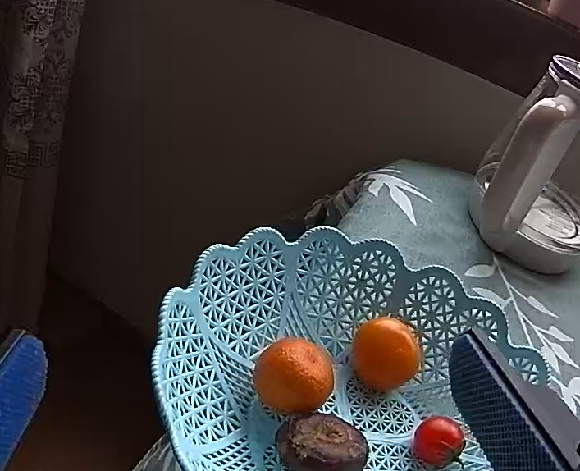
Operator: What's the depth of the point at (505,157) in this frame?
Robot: About 389 mm.
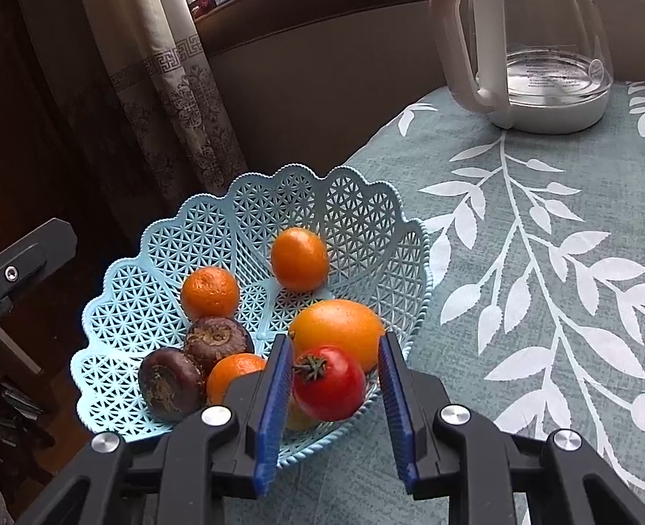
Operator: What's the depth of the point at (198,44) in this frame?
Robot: About 725 mm.
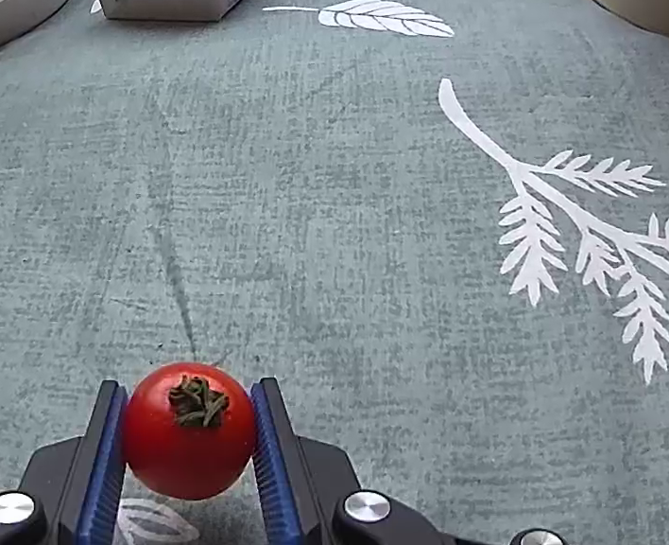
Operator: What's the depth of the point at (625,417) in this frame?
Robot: About 134 mm.
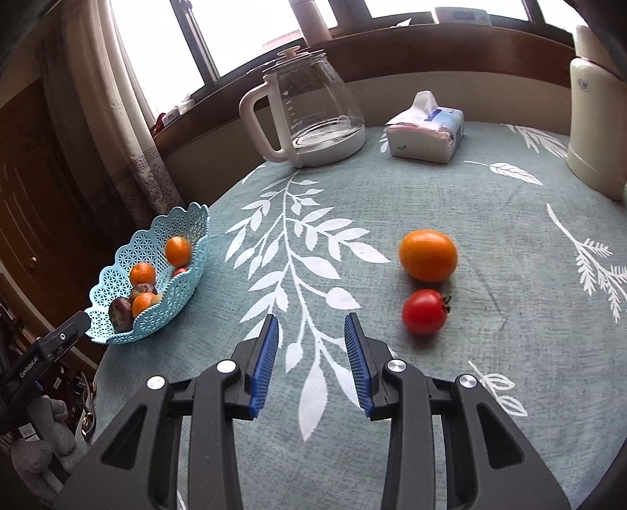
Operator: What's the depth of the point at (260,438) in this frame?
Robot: About 119 mm.
